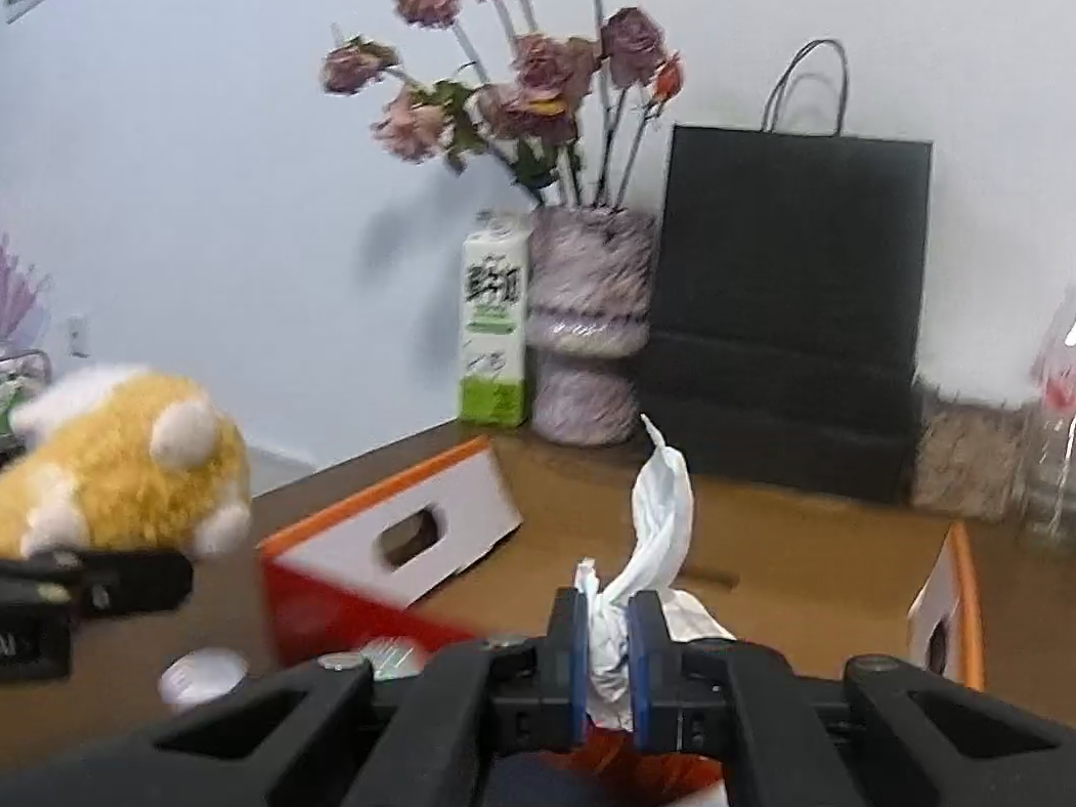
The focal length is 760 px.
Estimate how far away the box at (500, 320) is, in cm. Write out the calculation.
True span ≈ 7.3 cm
Edge pixels: (460, 319), (525, 321)
Span in pixels = √((525 − 460)² + (321 − 319)²) = 65 px
Depth = focal length × true span ÷ span in pixels = 760 × 7.3 ÷ 65 = 85.4 cm
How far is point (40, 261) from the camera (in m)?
1.44
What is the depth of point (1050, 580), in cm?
51.6
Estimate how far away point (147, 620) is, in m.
0.39
